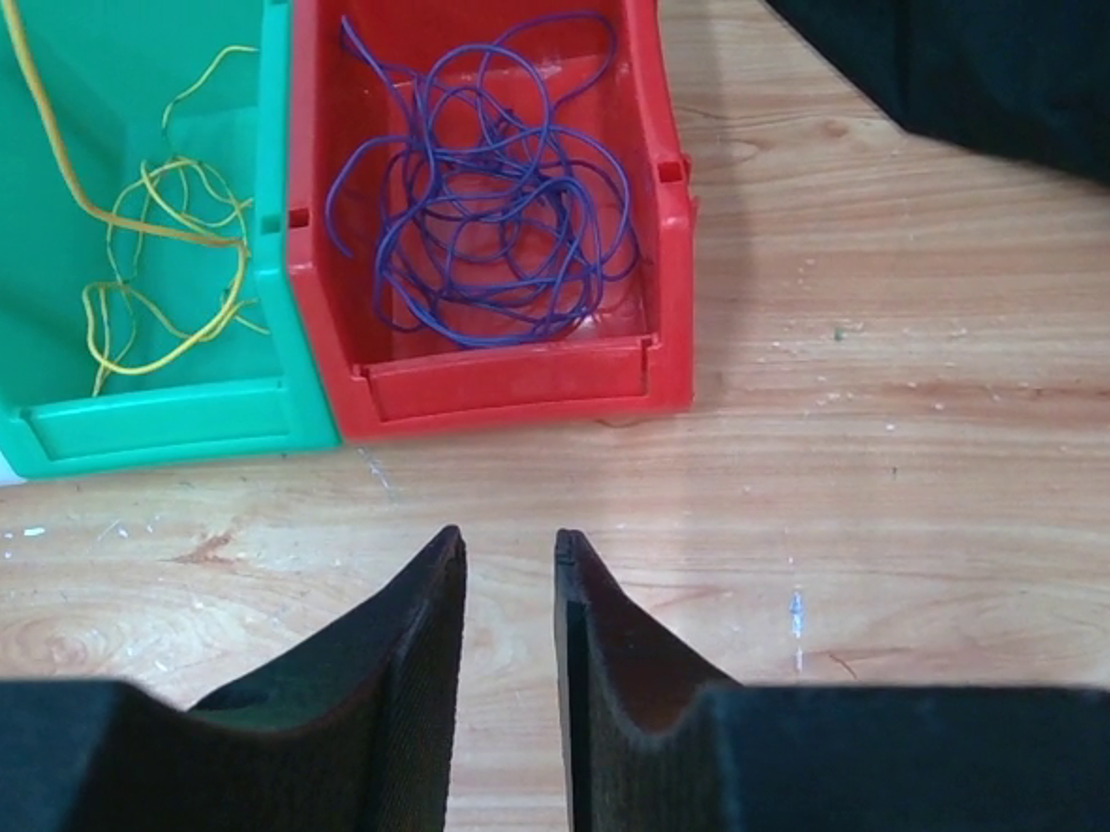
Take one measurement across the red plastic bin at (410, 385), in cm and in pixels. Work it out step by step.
Physical size ≈ 12.3 cm
Edge pixels: (290, 220), (693, 220)
Size in the image = 693 - 290 = 403 px
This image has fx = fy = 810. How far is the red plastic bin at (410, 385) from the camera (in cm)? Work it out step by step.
Depth = focal length · physical size / size in the image = 810 · 12.3 / 403 = 24.7 cm
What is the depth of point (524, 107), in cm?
33.8
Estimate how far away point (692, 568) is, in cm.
28.1
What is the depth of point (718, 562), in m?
0.281
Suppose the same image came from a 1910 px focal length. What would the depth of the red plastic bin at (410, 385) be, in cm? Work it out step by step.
Depth = focal length · physical size / size in the image = 1910 · 12.3 / 403 = 58.3 cm
